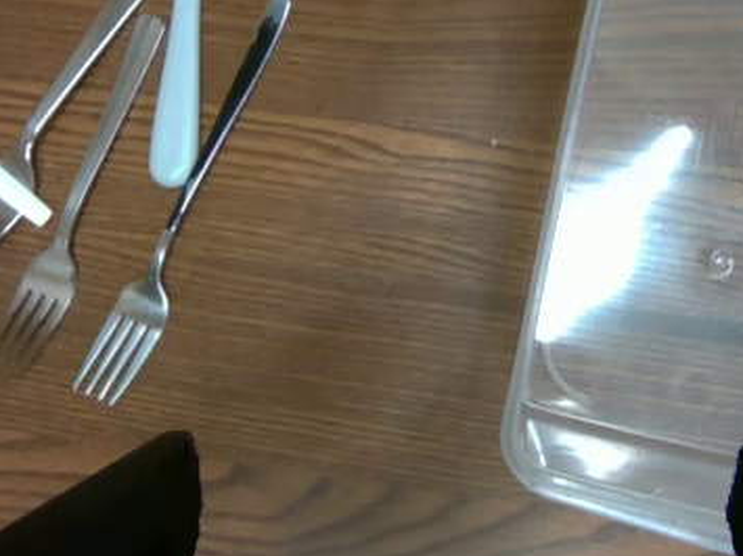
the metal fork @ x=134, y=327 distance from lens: 30.7 centimeters
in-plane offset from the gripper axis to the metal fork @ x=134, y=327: Left 15.1 centimeters, down 10.4 centimeters
